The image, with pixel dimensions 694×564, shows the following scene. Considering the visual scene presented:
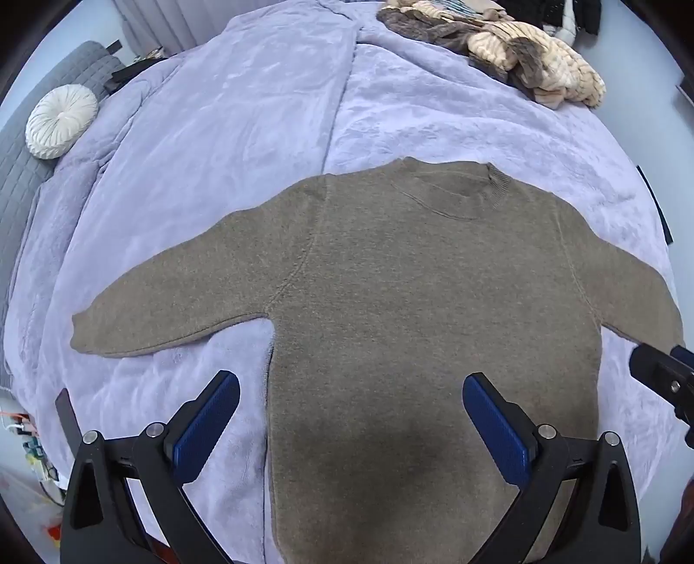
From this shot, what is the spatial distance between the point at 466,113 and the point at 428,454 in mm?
492

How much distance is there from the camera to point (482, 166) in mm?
304

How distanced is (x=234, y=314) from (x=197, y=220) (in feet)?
0.565

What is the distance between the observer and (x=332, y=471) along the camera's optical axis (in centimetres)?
21.2

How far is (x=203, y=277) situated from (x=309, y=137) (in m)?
0.260

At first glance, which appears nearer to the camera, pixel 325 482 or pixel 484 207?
pixel 325 482

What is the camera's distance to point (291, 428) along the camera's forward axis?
0.229 metres

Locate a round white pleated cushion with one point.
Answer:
[60,121]

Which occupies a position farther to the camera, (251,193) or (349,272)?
(251,193)

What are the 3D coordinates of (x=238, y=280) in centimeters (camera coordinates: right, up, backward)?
(-12.4, 1.4, -28.1)

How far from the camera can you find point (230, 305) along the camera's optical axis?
0.272 m

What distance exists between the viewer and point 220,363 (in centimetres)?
26.0

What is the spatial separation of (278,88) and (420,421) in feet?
1.968

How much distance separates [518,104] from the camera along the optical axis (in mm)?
328

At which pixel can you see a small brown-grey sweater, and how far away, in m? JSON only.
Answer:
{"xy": [429, 313], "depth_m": 0.261}

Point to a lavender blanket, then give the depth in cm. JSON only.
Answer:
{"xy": [226, 143], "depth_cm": 37.0}

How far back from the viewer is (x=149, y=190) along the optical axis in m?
0.359

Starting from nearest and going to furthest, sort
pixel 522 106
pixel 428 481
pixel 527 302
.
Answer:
pixel 428 481, pixel 527 302, pixel 522 106

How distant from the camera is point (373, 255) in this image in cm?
28.3

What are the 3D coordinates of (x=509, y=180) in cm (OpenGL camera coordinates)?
(22.0, 15.5, -29.6)
